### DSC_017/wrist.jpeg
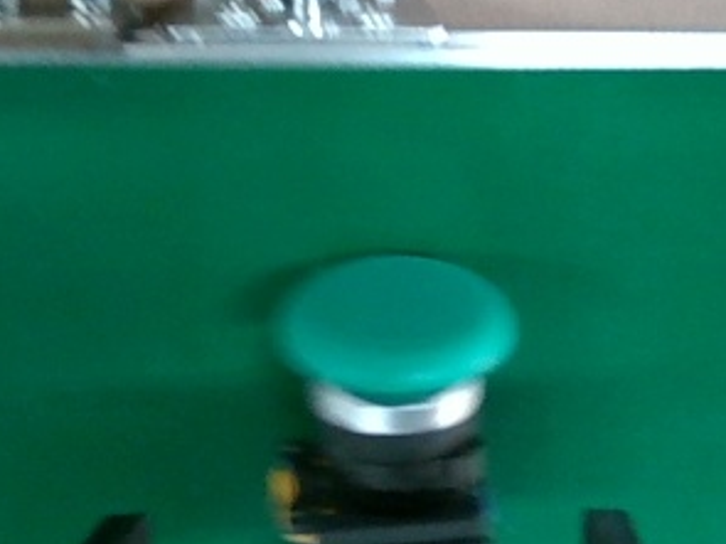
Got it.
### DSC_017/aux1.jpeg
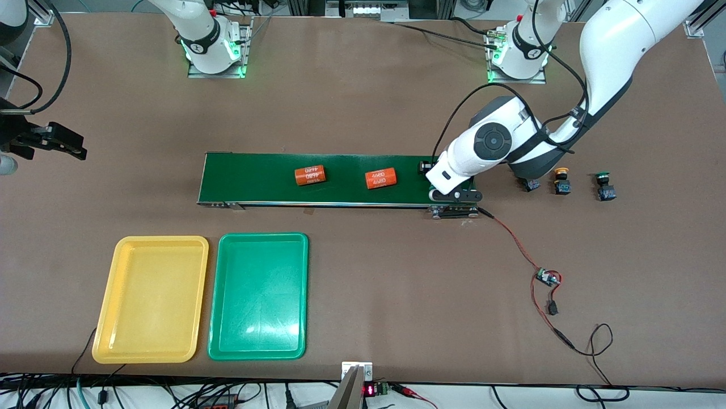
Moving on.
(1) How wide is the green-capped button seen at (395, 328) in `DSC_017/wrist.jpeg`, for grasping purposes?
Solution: 26 mm
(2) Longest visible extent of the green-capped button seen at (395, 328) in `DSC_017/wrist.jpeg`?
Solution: 44 mm
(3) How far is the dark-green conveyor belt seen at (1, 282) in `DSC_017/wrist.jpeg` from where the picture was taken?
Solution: 170 mm
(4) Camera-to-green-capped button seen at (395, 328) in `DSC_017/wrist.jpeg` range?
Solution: 170 mm
